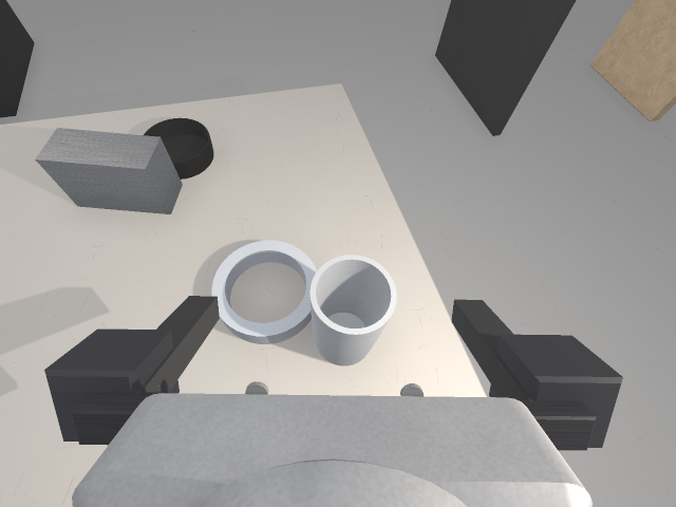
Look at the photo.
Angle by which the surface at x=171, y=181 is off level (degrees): 90°
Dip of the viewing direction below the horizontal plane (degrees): 59°
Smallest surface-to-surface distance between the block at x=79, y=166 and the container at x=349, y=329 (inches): 8.1 in
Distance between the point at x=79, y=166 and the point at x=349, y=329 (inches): 12.1 in
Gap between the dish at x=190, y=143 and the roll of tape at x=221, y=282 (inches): 5.3 in
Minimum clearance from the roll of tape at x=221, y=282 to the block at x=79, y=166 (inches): 4.0 in
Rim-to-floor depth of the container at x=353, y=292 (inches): 3.9 in
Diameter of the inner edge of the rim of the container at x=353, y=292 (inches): 2.1 in
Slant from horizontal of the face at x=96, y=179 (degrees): 90°
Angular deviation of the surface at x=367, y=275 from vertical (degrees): 1°
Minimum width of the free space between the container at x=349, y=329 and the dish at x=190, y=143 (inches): 9.2 in
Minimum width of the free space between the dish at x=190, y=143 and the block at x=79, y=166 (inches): 0.2 in
